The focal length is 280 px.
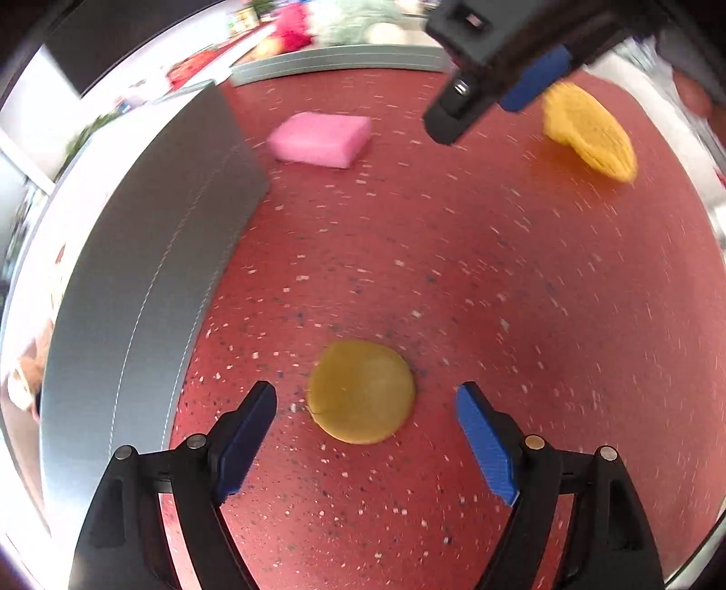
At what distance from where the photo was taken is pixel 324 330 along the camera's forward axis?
6.25 inches

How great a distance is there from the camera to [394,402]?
134 mm

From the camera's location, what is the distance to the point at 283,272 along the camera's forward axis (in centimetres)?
17.4

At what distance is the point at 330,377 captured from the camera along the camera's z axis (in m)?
0.138

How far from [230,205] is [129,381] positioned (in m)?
0.136

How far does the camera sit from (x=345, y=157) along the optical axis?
0.614 ft

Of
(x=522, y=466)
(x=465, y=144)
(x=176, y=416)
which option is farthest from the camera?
(x=465, y=144)

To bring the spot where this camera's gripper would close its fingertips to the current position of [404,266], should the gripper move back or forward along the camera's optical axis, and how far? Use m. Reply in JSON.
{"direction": "forward", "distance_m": 0.036}

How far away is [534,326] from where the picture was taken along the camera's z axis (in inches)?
5.77

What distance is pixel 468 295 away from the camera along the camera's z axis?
15.7 cm

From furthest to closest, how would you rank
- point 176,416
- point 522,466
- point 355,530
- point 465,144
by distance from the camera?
point 465,144 > point 176,416 > point 355,530 > point 522,466

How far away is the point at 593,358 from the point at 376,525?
0.547 ft

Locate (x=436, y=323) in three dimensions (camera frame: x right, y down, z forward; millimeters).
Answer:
(39, 8, 154)

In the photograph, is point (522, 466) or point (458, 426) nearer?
point (522, 466)

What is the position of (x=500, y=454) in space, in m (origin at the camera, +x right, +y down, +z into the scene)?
(0.039, 0.042, 0.067)

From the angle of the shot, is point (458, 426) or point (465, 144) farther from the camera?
point (465, 144)

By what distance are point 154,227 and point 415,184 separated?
173 mm

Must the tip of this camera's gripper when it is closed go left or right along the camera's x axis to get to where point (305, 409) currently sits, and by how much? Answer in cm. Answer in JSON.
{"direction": "left", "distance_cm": 3.3}

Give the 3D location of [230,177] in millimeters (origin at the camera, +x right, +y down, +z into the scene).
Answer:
(-94, -92, 162)

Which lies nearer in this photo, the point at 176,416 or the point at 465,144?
the point at 176,416

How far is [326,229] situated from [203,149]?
0.327 ft

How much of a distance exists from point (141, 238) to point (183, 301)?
2.07 inches

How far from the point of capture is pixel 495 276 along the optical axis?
158 millimetres

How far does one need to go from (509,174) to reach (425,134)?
0.262ft

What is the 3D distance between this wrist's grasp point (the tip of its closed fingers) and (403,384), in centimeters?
2.0

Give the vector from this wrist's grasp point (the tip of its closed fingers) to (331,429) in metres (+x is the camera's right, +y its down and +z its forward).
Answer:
(-0.017, 0.025, 0.001)

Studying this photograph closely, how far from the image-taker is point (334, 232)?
17.9cm
